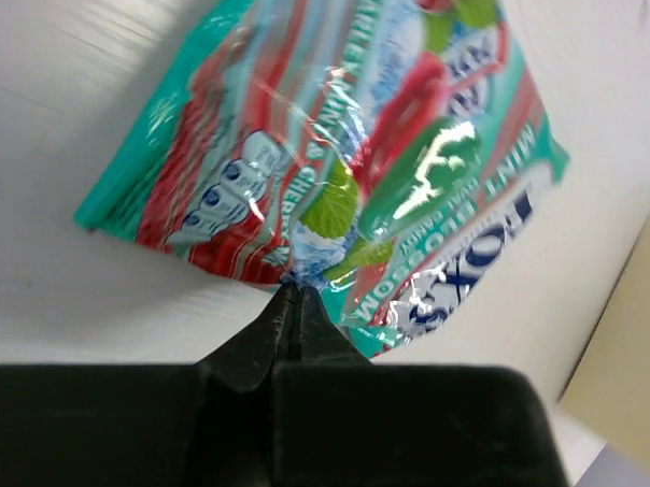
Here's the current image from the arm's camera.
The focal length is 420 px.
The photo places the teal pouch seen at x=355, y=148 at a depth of 12.0 centimetres.
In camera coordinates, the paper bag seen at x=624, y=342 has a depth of 36.0 centimetres.
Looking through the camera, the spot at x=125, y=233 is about 11.2 centimetres away.
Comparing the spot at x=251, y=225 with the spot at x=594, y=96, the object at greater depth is the spot at x=594, y=96.
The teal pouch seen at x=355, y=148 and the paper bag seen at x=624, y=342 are 36.1 centimetres apart.
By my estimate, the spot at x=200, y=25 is 10.2 centimetres from the camera.
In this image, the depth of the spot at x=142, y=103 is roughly 10.9 centimetres.
